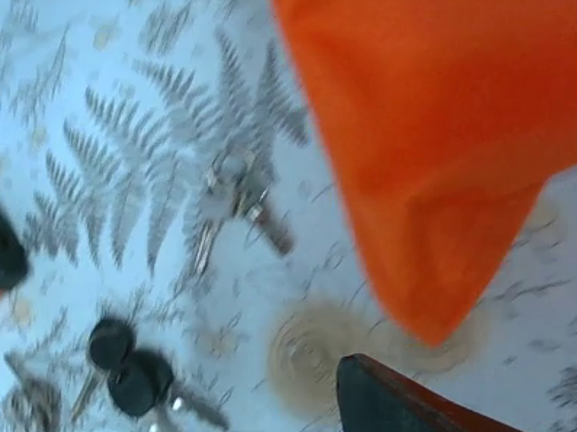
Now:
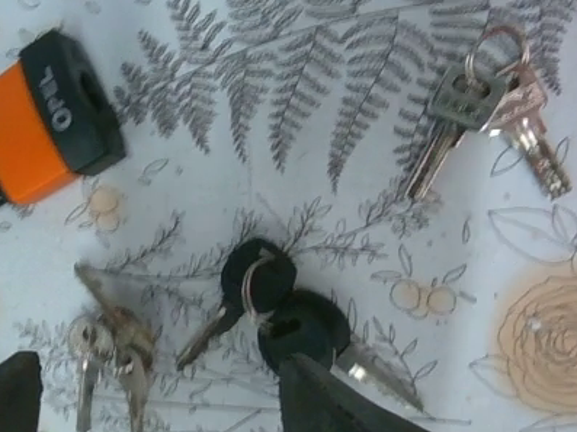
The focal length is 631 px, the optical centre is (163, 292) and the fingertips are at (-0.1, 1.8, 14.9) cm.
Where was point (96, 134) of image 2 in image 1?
out of view
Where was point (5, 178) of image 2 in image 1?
out of view
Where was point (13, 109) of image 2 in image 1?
out of view
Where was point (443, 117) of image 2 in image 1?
[206, 213]
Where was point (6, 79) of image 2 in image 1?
out of view
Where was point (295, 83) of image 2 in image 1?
[122, 209]
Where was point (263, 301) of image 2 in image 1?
[103, 361]
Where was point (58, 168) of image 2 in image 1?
out of view
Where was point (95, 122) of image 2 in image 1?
out of view
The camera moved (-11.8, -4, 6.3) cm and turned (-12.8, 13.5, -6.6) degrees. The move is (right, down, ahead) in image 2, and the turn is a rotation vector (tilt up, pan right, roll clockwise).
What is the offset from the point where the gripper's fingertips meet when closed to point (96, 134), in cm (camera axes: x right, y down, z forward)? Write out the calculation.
Same point in image 1: out of view, so can't triangulate
Depth by eye ≈ 19.7 cm
Right of the camera = (x − centre x) × depth / focal length = (96 − 163) × 19.7 / 631 = -2.1 cm
Down from the camera = (y − centre y) × depth / focal length = (134 − 292) × 19.7 / 631 = -4.9 cm
Offset = (right, down, depth) − fingertips = (-2.1, -4.9, 19.7) − (-0.1, 1.8, 14.9) = (-2.0, -6.7, 4.8) cm
Between the fingers? no
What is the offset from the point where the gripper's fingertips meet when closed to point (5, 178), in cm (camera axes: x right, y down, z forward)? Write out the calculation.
Same point in image 1: out of view, so can't triangulate
Depth by eye ≈ 21.1 cm
Right of the camera = (x − centre x) × depth / focal length = (5 − 163) × 21.1 / 631 = -5.3 cm
Down from the camera = (y − centre y) × depth / focal length = (178 − 292) × 21.1 / 631 = -3.8 cm
Offset = (right, down, depth) − fingertips = (-5.3, -3.8, 21.1) − (-0.1, 1.8, 14.9) = (-5.2, -5.6, 6.2) cm
Between the fingers? no
